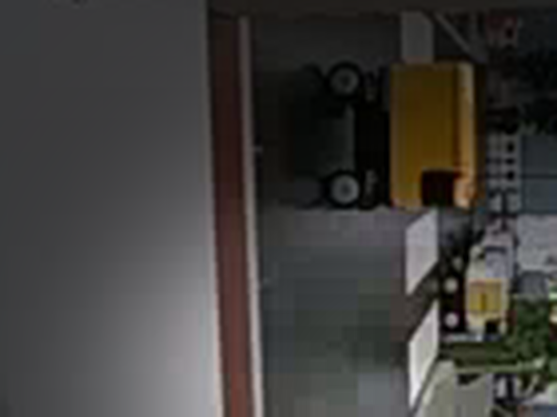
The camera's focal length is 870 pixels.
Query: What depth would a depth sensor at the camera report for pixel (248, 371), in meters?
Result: 3.27 m
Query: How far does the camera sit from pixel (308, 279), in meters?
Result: 4.07 m
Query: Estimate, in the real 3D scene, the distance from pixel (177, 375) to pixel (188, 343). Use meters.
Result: 0.03 m
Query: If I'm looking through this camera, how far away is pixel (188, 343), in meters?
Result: 0.68 m
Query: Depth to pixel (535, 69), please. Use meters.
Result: 9.38 m
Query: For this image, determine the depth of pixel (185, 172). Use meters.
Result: 0.68 m
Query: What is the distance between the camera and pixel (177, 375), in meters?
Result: 0.66 m
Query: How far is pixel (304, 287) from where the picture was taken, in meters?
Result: 4.02 m
